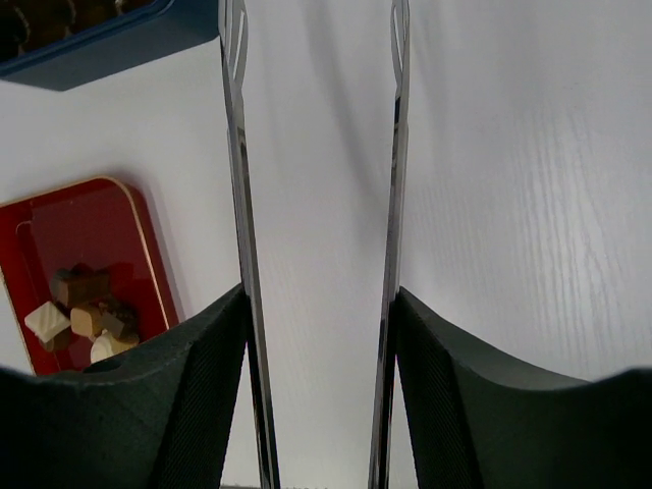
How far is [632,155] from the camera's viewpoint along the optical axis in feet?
0.717

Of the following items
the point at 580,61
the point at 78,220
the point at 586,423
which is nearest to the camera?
the point at 586,423

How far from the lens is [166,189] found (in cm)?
31.1

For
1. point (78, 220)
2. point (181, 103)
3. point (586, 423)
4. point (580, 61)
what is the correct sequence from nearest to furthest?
point (586, 423) → point (580, 61) → point (181, 103) → point (78, 220)

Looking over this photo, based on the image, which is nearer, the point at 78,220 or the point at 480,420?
the point at 480,420

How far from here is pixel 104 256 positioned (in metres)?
0.340

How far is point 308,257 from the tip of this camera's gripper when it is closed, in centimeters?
13.8

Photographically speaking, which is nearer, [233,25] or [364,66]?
[364,66]

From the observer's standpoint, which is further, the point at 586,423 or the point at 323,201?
the point at 323,201

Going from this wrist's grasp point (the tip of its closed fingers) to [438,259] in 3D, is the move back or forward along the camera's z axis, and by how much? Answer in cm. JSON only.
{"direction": "forward", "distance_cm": 11.0}

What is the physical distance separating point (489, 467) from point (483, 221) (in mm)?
202

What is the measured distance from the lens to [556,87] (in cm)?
22.3

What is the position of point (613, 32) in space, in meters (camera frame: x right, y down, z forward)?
(0.153, -0.113, 0.211)

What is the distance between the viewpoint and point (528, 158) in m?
0.234

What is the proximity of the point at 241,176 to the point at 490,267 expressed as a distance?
0.180 metres

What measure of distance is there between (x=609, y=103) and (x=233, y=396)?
24.2 centimetres

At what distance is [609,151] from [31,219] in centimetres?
44.9

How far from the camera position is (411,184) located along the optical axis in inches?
10.09

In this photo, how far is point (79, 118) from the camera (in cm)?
32.3

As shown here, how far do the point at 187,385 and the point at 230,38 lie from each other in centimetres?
26.0

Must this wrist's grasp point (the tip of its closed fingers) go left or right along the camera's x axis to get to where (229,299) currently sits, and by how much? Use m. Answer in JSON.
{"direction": "left", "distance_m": 0.027}

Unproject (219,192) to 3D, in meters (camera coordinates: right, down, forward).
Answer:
(-0.081, -0.039, 0.298)

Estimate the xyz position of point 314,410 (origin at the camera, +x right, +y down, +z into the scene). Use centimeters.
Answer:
(-1.0, 12.9, 30.8)

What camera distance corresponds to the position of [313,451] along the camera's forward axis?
1.036 ft

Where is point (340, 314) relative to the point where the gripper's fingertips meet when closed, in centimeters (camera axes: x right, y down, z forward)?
(1.2, 3.2, 13.8)

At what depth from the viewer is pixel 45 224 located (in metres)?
0.354

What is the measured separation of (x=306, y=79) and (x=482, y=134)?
0.388ft
